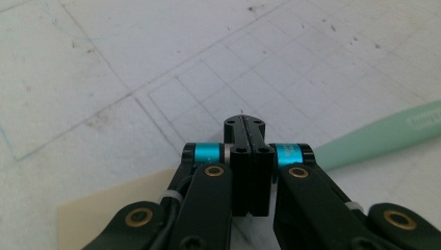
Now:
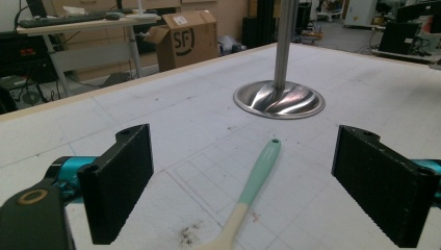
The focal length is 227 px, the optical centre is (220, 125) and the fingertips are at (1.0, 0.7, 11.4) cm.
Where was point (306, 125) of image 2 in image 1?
[393, 8]
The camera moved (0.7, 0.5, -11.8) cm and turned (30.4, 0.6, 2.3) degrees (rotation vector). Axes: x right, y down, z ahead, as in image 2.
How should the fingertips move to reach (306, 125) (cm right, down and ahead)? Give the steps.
In image 1: (393, 8)
Lens distortion: small
Corrected for the turn = (393, 8) rotated by (-30.4, -0.6, -2.3) degrees = (368, 132)
Shift in x = 368 - 306 = 62 px
Pixels from centre = 368 - 220 = 148 px
Depth = (focal length × move right - pixels from centre × move ahead) / shift = (227 × 0.7 - 148 × (-11.8)) / 62 = (158.9 - (-1746.4)) / 62 = 1905.3 / 62 = 30.7 cm
Right of the camera = (x - centre x) × depth / focal length = (306 - 220) × 30.7 / 227 = 11.6 cm
Down from the camera = (y - centre y) × depth / focal length = (125 - 125) × 30.7 / 227 = 0.0 cm
From the fingertips = (right, down, depth) - fingertips = (11.6, 0.0, 30.7) - (1.0, 0.7, 11.4) = (10.6, -0.7, 19.3) cm
Between the fingers? no
